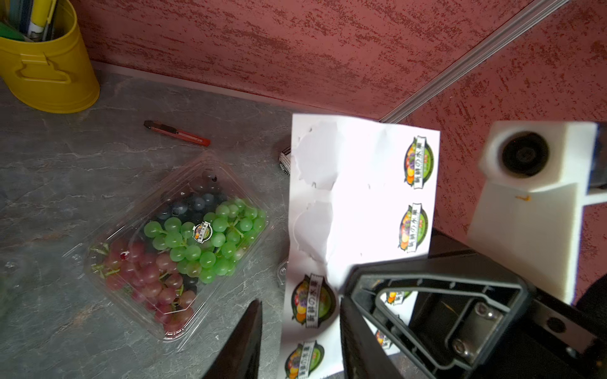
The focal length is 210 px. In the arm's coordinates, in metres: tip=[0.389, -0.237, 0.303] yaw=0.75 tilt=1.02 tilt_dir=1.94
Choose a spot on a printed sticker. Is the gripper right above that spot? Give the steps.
Printed sticker: pixel (311, 300)
Going straight down, the gripper lands at: (301, 308)
Offset right in the image ≈ 0.001 m
Offset up in the image ≈ 0.003 m
Image right, in the arm's axes = (cos(yaw), sin(yaw)) = (cos(0.75), sin(0.75)) = (0.732, 0.682)
Image up, in the arm's axes = (-sin(yaw), cos(yaw)) = (-0.682, 0.732)
Move = offset right × image right + offset up × image up = 0.001 × (0.732, 0.682) + 0.003 × (-0.682, 0.732) = (-0.001, 0.003) m
Target = tip + move = (0.389, -0.237) + (-0.001, 0.003) = (0.388, -0.234) m
Distance to move = √((-0.001)² + 0.003²) = 0.003 m
Lined up (within 0.02 m)? 0.003 < 0.02, so yes
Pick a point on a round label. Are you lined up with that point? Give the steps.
Round label: pixel (202, 231)
Going straight down, the gripper lands at: (301, 308)
Offset right in the image ≈ -0.027 m
Offset up in the image ≈ 0.073 m
Image right, in the arm's axes = (cos(yaw), sin(yaw)) = (cos(0.75), sin(0.75)) = (0.732, 0.682)
Image up, in the arm's axes = (-sin(yaw), cos(yaw)) = (-0.682, 0.732)
Move = offset right × image right + offset up × image up = -0.027 × (0.732, 0.682) + 0.073 × (-0.682, 0.732) = (-0.070, 0.035) m
Target = tip + move = (0.389, -0.237) + (-0.070, 0.035) = (0.319, -0.202) m
Distance to move = √((-0.070)² + 0.035²) = 0.078 m
Lined up (within 0.02 m)? 0.078 ≥ 0.02, so no
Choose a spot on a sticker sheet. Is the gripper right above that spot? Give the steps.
Sticker sheet: pixel (360, 184)
Going straight down, the gripper lands at: (301, 308)
Offset right in the image ≈ 0.004 m
Offset up in the image ≈ 0.043 m
Image right, in the arm's axes = (cos(yaw), sin(yaw)) = (cos(0.75), sin(0.75)) = (0.732, 0.682)
Image up, in the arm's axes = (-sin(yaw), cos(yaw)) = (-0.682, 0.732)
Move = offset right × image right + offset up × image up = 0.004 × (0.732, 0.682) + 0.043 × (-0.682, 0.732) = (-0.026, 0.034) m
Target = tip + move = (0.389, -0.237) + (-0.026, 0.034) = (0.363, -0.203) m
Distance to move = √((-0.026)² + 0.034²) = 0.043 m
Lined up (within 0.02 m)? 0.043 ≥ 0.02, so no
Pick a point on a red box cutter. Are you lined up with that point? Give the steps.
Red box cutter: pixel (177, 133)
Going straight down, the gripper lands at: (301, 308)
Offset right in the image ≈ -0.088 m
Offset up in the image ≈ 0.246 m
Image right, in the arm's axes = (cos(yaw), sin(yaw)) = (cos(0.75), sin(0.75)) = (0.732, 0.682)
Image up, in the arm's axes = (-sin(yaw), cos(yaw)) = (-0.682, 0.732)
Move = offset right × image right + offset up × image up = -0.088 × (0.732, 0.682) + 0.246 × (-0.682, 0.732) = (-0.232, 0.120) m
Target = tip + move = (0.389, -0.237) + (-0.232, 0.120) = (0.157, -0.117) m
Distance to move = √((-0.232)² + 0.120²) = 0.261 m
Lined up (within 0.02 m)? 0.261 ≥ 0.02, so no
